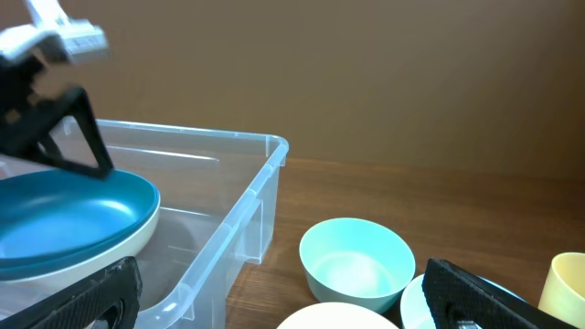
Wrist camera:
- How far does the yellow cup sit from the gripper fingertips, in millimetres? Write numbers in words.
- two hundred sixty-nine millimetres
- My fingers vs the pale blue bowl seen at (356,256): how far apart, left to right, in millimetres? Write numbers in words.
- eighty-one millimetres to the right
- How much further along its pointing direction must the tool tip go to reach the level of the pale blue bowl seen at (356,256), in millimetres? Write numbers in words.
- two hundred thirteen millimetres
